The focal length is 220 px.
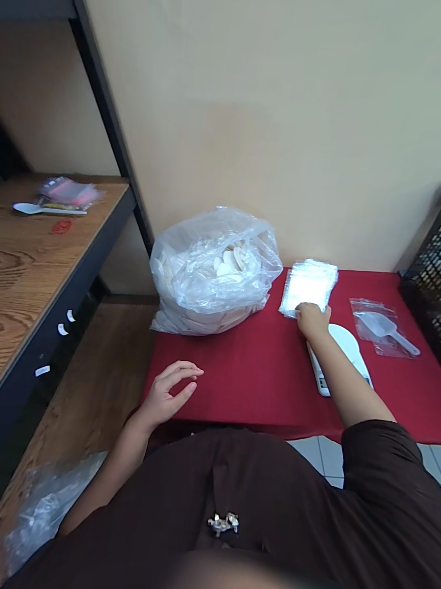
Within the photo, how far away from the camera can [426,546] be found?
0.542 ft

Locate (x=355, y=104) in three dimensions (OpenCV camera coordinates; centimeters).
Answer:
(36.6, -51.4, 58.5)

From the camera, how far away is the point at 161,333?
0.606m

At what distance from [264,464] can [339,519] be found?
8.2cm

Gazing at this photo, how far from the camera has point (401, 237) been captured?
0.684m

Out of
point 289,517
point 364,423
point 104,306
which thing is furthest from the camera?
point 104,306

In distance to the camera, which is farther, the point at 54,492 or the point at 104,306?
the point at 104,306

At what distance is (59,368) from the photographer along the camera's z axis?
2.273 ft

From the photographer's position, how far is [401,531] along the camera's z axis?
176 mm

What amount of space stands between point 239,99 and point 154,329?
76.2 cm

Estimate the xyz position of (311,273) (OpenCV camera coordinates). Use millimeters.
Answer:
(284, -66, 677)

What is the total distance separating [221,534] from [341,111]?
0.907 m

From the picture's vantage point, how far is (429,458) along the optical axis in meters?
1.197

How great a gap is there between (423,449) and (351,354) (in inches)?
49.05

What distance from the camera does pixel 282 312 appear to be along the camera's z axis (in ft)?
2.150

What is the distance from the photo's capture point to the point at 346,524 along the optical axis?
0.185m

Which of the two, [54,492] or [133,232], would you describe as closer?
[54,492]

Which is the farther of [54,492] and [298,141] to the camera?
[298,141]

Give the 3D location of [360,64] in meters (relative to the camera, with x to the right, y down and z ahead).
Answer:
(0.352, -0.576, 0.542)

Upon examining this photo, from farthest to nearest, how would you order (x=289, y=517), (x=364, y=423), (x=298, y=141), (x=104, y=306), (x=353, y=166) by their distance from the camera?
(x=104, y=306) → (x=298, y=141) → (x=353, y=166) → (x=364, y=423) → (x=289, y=517)

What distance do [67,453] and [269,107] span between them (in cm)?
117.1

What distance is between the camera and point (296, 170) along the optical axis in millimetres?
739

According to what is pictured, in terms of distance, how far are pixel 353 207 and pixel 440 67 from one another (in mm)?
305
